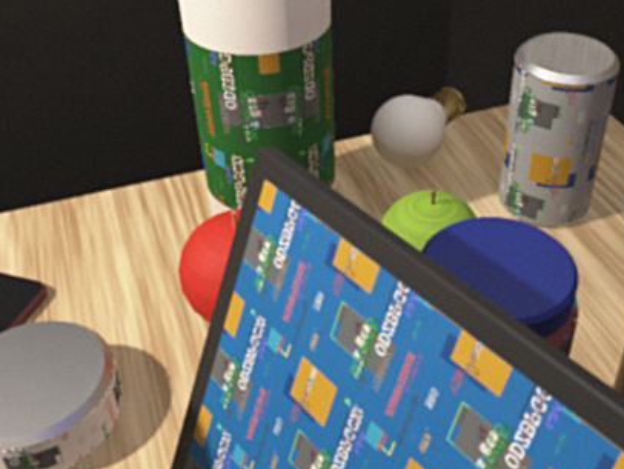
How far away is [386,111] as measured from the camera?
0.593 m

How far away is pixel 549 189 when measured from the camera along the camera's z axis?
535 millimetres

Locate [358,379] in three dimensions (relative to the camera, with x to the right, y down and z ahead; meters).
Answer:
(0.015, 0.047, 0.265)

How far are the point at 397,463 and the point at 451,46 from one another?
6.777 ft

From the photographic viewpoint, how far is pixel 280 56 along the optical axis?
17.71 inches

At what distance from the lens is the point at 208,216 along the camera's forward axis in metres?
0.587

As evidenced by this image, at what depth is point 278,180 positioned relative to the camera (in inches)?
11.24

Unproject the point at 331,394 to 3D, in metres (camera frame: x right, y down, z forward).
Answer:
(0.007, 0.054, 0.275)

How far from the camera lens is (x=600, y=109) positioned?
499mm

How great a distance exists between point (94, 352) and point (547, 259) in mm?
251

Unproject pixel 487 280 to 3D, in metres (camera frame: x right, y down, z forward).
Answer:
(0.069, 0.018, 0.315)

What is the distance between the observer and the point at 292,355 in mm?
288

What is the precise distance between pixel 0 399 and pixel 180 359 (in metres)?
0.101

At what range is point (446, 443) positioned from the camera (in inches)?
9.44

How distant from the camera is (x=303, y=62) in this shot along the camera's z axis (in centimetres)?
46.0
